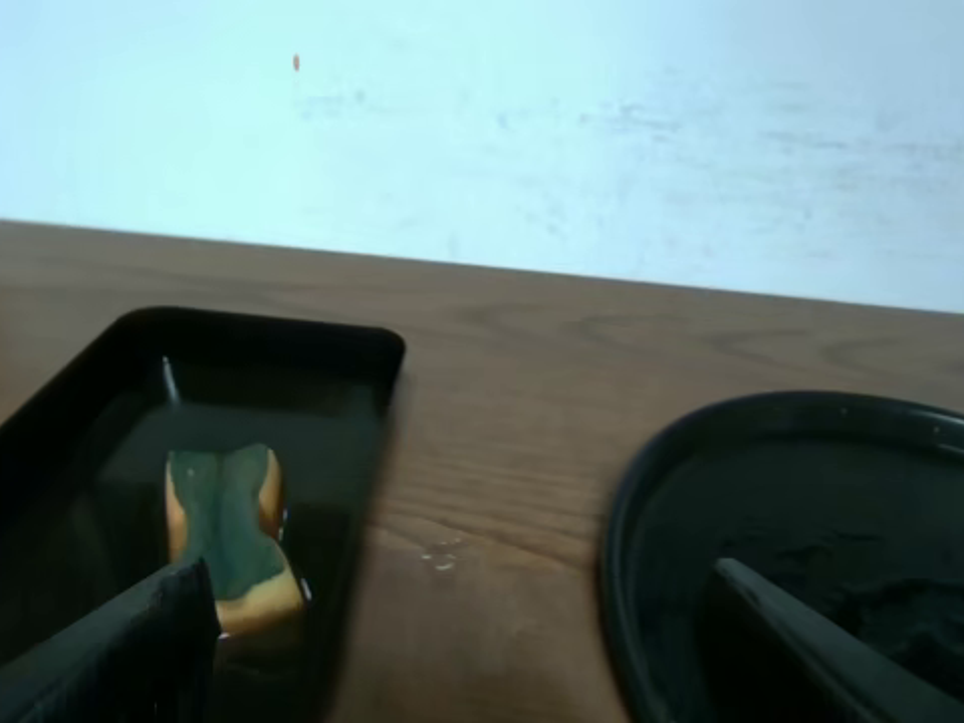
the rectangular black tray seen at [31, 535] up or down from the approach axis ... down
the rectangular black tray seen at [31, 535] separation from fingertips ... 12.1 inches
